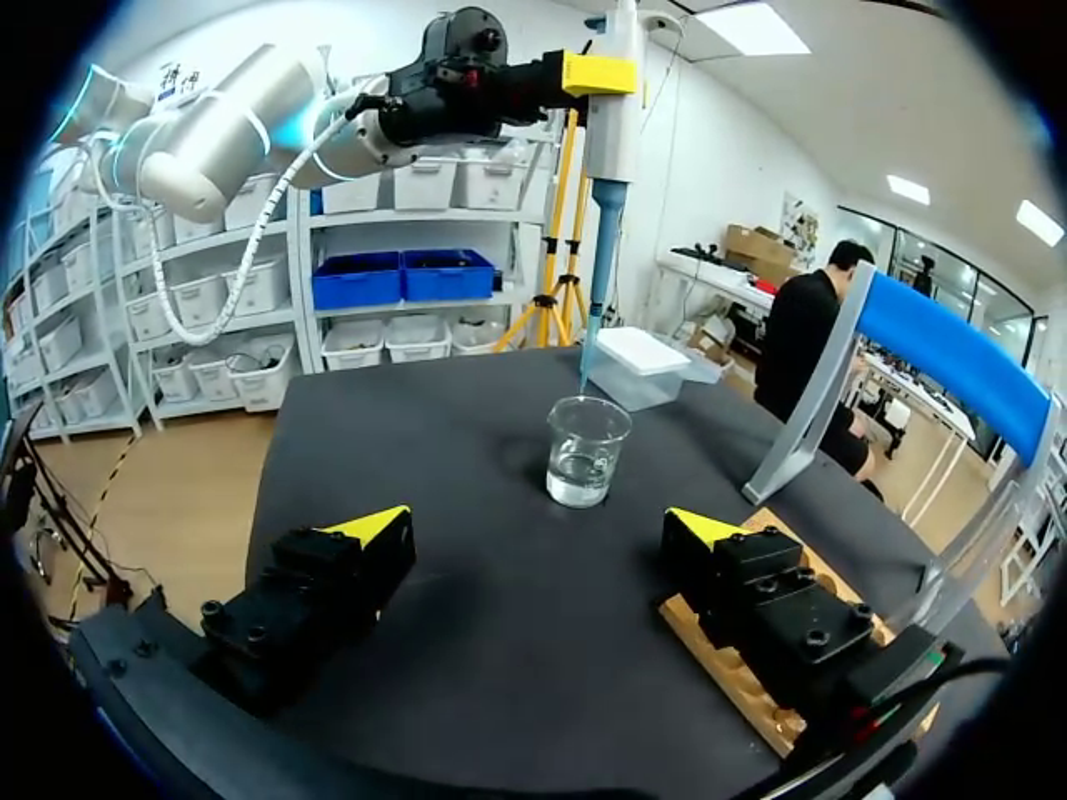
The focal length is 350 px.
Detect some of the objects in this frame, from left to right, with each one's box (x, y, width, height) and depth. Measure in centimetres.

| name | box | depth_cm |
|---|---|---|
| white plastic bin | [225, 255, 65, 62] | 118.7 |
| white plastic bin | [227, 335, 71, 77] | 124.1 |
| blue plastic bin | [312, 252, 90, 58] | 132.1 |
| white plastic bin | [322, 320, 63, 50] | 168.2 |
| white plastic bin | [322, 173, 60, 42] | 115.8 |
| white plastic bin | [385, 315, 67, 48] | 180.6 |
| white plastic bin | [393, 158, 64, 52] | 122.4 |
| blue plastic bin | [402, 250, 93, 52] | 143.7 |
| white plastic bin | [452, 320, 53, 37] | 186.0 |
| clear glass beaker | [547, 395, 85, 113] | 29.5 |
| white plastic bin | [589, 327, 101, 85] | 41.9 |

